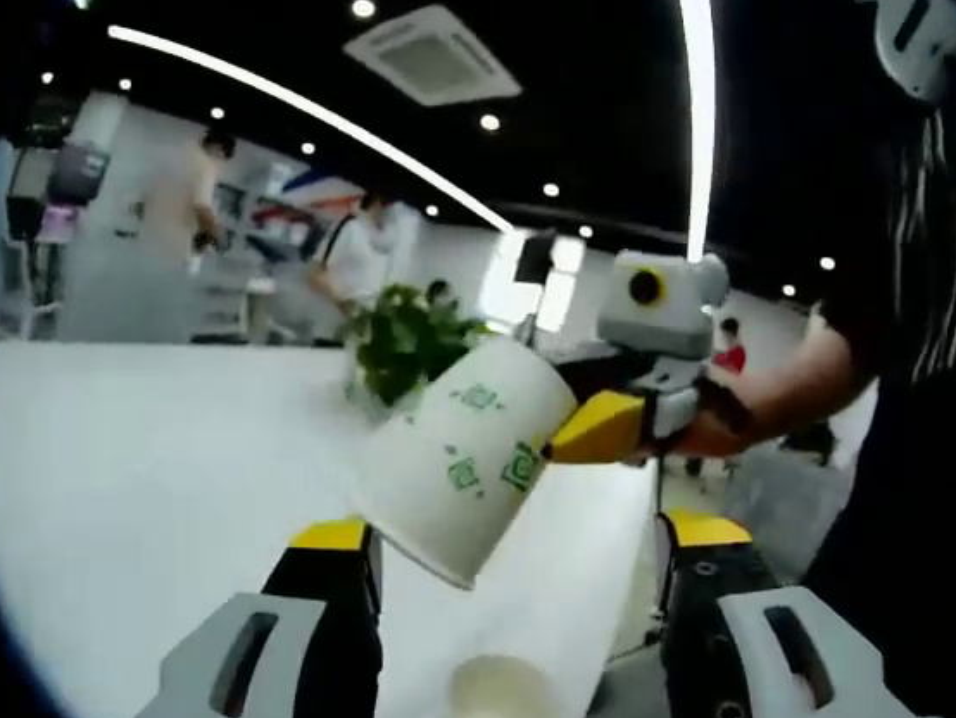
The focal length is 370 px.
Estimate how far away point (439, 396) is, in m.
0.128
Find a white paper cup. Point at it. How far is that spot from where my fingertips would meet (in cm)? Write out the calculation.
Where the fingertips would meet: pixel (502, 502), depth ~ 12.4 cm
White paper cup: pixel (447, 473), depth ~ 11.2 cm
Forward = object depth - fingertip depth = 11.2 - 12.4 = -1.2 cm
Right of the fingertips ~ -1.7 cm
Down from the fingertips ~ -1.5 cm
Total distance = sqrt(forward**2 + right**2 + down**2) = sqrt((-1.2)**2 + (-1.7)**2 + (-1.5)**2) = 2.6 cm
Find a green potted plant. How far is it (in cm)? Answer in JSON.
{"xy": [409, 337], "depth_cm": 70.7}
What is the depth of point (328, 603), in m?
0.060
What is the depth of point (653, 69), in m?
1.798
